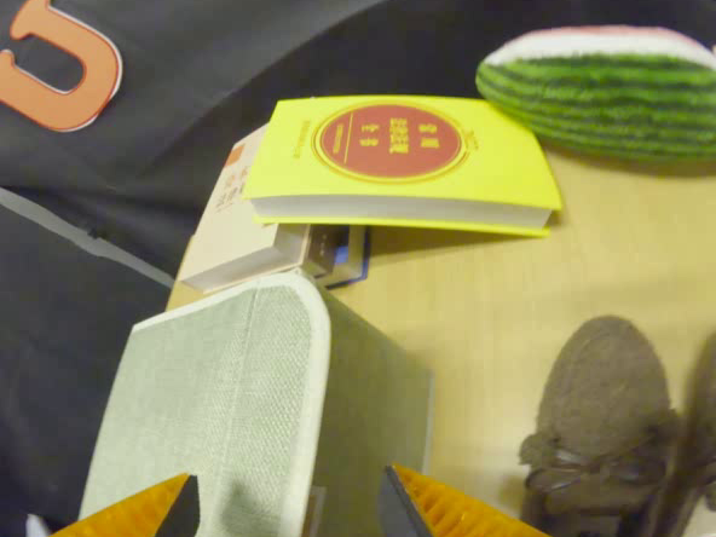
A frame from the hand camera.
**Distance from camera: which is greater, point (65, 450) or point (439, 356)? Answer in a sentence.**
Between point (65, 450) and point (439, 356), the object deeper in the scene is point (65, 450).

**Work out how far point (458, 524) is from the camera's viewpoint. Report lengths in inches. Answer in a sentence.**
The z-distance from the camera to point (458, 524) is 3.5 inches.

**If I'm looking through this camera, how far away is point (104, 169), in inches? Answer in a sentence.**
The picture puts point (104, 169) at a depth of 27.1 inches.

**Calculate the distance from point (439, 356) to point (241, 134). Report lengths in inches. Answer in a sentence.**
Point (241, 134) lies at a distance from point (439, 356) of about 21.0 inches.

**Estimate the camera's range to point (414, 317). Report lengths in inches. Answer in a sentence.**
The camera depth at point (414, 317) is 14.4 inches.

